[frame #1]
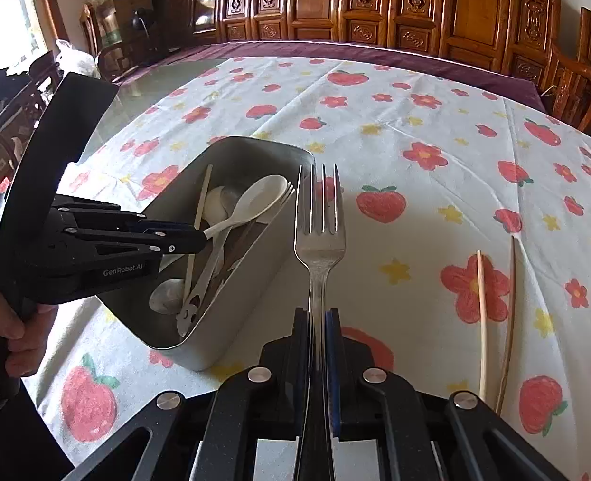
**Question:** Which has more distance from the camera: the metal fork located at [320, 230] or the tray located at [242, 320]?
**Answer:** Of the tray located at [242, 320] and the metal fork located at [320, 230], the more remote from the camera is the tray.

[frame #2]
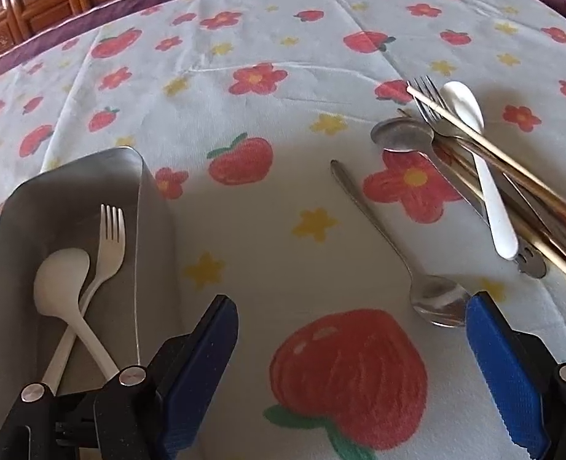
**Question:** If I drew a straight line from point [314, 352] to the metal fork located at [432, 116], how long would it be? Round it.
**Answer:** Between point [314, 352] and the metal fork located at [432, 116], the distance is 20 centimetres.

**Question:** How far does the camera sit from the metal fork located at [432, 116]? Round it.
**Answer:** The metal fork located at [432, 116] sits 27 centimetres from the camera.

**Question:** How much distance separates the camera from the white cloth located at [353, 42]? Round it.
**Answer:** The white cloth located at [353, 42] sits 36 centimetres from the camera.

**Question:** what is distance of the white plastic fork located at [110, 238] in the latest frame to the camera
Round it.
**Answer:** By my estimate, the white plastic fork located at [110, 238] in the latest frame is 24 centimetres from the camera.

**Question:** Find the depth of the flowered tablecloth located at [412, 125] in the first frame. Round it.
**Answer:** The flowered tablecloth located at [412, 125] in the first frame appears at a camera distance of 37 centimetres.

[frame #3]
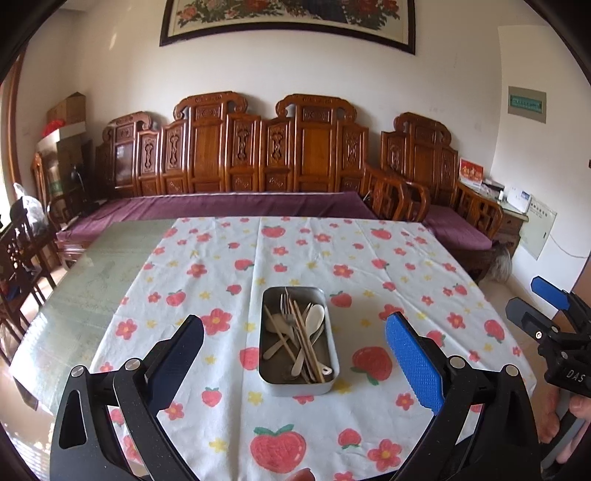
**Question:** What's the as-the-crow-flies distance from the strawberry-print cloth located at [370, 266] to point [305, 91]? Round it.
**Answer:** The distance of the strawberry-print cloth located at [370, 266] from point [305, 91] is about 124 centimetres.

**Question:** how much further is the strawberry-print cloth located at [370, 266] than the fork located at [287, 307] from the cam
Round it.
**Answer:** The camera's distance to the strawberry-print cloth located at [370, 266] is greater than its distance to the fork located at [287, 307] by 19 centimetres.

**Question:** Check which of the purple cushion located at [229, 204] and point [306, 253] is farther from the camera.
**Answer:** Seen from the camera, of the purple cushion located at [229, 204] and point [306, 253] the further one is the purple cushion located at [229, 204].

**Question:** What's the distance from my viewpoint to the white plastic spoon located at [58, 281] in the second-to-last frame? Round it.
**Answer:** The depth of the white plastic spoon located at [58, 281] in the second-to-last frame is 21 centimetres.

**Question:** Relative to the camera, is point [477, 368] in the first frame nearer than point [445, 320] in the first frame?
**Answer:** Yes.

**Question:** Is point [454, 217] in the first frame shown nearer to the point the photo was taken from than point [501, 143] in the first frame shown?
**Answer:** Yes.

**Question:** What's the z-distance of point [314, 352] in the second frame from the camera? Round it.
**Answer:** Along the camera's viewing axis, point [314, 352] in the second frame is 19 centimetres out.

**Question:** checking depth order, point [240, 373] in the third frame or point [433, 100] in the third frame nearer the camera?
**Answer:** Comparing point [240, 373] in the third frame and point [433, 100] in the third frame, the smaller distance from the camera belongs to point [240, 373] in the third frame.

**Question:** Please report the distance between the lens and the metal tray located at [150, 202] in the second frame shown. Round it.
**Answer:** The distance from the camera to the metal tray located at [150, 202] in the second frame shown is 21 centimetres.

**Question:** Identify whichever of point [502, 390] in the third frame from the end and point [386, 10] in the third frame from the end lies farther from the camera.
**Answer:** Comparing point [386, 10] in the third frame from the end and point [502, 390] in the third frame from the end, the more distant object is point [386, 10] in the third frame from the end.

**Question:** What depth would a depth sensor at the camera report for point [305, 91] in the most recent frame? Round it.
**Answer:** In camera coordinates, point [305, 91] in the most recent frame has a depth of 121 centimetres.

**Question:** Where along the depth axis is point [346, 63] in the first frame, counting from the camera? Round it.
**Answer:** The photo places point [346, 63] in the first frame at a depth of 56 centimetres.

